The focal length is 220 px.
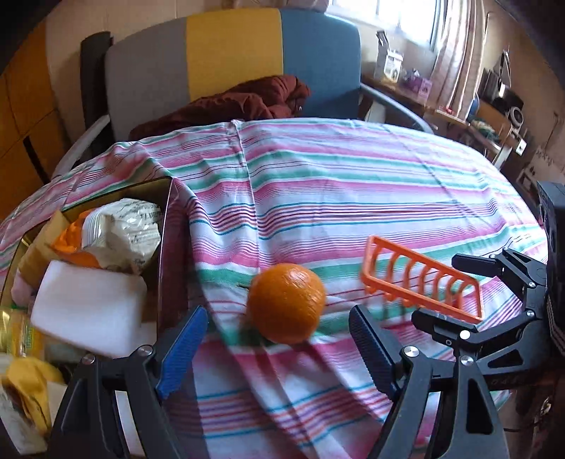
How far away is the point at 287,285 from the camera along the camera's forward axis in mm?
125

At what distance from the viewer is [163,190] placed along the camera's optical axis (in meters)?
0.168

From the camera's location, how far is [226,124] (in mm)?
346

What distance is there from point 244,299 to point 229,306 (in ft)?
0.041

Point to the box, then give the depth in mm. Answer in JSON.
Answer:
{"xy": [166, 226], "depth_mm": 137}

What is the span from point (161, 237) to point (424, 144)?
55.0cm

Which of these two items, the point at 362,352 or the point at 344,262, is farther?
the point at 344,262

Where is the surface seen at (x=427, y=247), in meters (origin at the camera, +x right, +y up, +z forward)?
(0.167, -0.001, 0.202)

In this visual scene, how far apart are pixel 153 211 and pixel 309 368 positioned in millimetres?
157

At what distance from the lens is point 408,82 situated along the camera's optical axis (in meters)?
0.886

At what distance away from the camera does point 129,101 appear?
582 millimetres

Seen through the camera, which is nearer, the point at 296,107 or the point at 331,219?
the point at 331,219

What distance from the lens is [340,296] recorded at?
162 millimetres

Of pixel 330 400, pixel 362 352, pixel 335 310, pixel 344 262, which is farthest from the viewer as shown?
pixel 344 262

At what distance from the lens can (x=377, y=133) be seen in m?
0.375

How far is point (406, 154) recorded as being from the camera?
0.334 m

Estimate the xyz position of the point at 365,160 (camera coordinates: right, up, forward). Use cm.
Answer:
(13.5, 13.2, 29.6)

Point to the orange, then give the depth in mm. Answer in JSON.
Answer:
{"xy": [286, 303], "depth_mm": 121}
